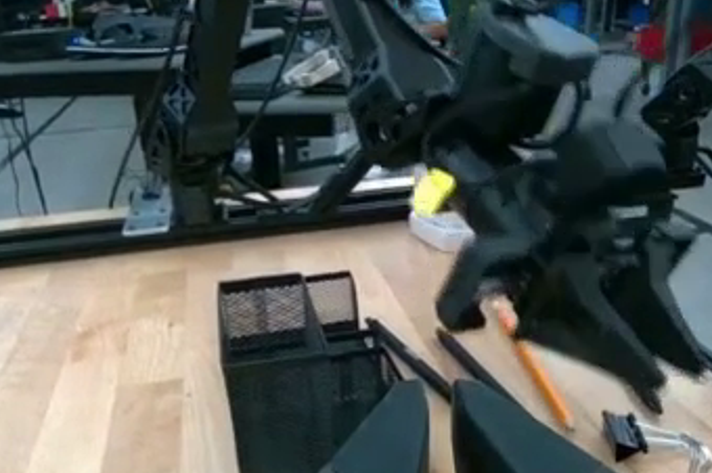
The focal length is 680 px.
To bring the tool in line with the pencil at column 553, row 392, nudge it right.
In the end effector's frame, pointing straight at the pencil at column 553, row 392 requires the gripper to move down.
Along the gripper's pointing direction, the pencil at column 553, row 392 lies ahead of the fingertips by 31 centimetres.
